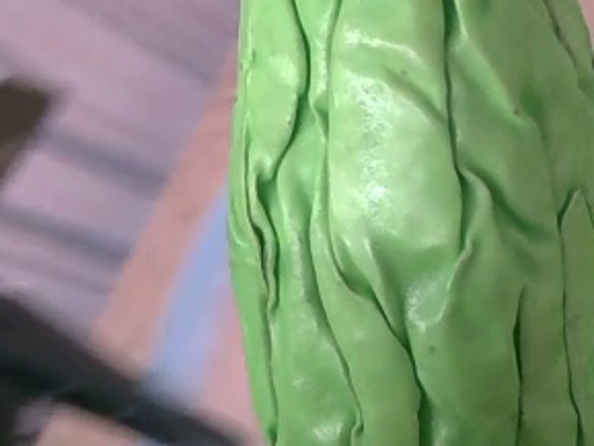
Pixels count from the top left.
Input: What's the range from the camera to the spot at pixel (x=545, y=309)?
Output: 77 millimeters
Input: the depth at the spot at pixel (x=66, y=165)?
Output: 713 millimeters
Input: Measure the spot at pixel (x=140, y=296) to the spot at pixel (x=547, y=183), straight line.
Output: 621 millimeters
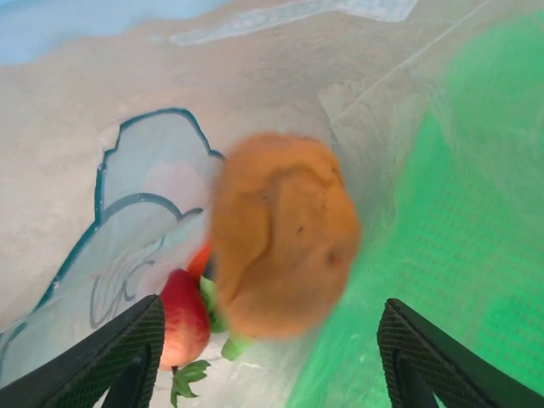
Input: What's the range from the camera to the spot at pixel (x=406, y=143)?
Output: 306 millimeters
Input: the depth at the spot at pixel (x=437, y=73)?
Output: 308 millimeters
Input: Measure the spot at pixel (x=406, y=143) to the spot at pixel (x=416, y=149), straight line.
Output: 10 millimeters
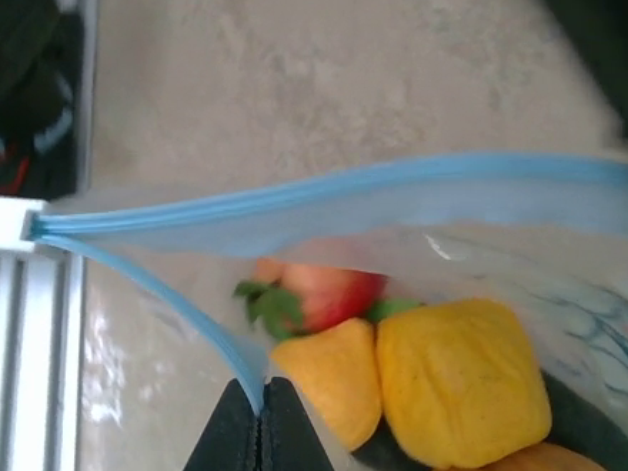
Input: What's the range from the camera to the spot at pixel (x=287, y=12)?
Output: 446 millimeters
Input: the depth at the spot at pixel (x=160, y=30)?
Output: 434 millimeters
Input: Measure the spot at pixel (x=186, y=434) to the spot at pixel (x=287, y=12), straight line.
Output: 324 millimeters
